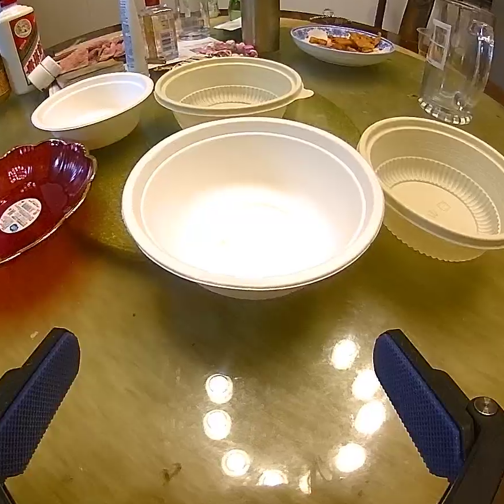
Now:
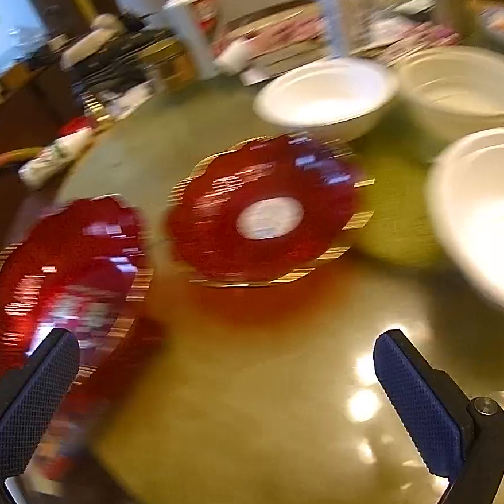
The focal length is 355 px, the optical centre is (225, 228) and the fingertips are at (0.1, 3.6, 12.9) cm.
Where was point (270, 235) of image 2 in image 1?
[17, 229]
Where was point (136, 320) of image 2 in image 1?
out of view
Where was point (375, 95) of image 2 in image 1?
[132, 102]
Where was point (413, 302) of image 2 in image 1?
[142, 291]
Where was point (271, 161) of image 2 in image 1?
[31, 164]
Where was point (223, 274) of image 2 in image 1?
out of view
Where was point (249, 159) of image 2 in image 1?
[14, 164]
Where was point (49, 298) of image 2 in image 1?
out of view
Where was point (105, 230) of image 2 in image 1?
out of view
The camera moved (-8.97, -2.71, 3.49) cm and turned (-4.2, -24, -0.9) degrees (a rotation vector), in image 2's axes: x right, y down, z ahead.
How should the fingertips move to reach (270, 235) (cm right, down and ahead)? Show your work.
Match in image 1: (17, 229)
Lens distortion: too large to triangulate
Depth ≈ 27.7 cm
Right of the camera = (x - centre x) · depth / focal length = (270 - 225) · 27.7 / 355 = 3.5 cm
Down from the camera = (y - centre y) · depth / focal length = (235 - 228) · 27.7 / 355 = 0.5 cm
Offset = (right, down, depth) - fingertips = (3.5, 0.5, 27.7) - (0.1, 3.6, 12.9) = (3.4, -3.1, 14.8) cm
Would the fingertips close on that exact spot? no
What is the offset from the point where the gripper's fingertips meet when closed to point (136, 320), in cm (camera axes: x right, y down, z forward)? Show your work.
Match in image 1: out of view, so can't triangulate
Depth ≈ 23.0 cm
Right of the camera ≈ -6.1 cm
Down from the camera ≈ 6.2 cm
Offset = (right, down, depth) - fingertips = (-6.1, 6.2, 23.0) - (0.1, 3.6, 12.9) = (-6.2, 2.6, 10.1) cm
Would the fingertips close on that exact spot? no
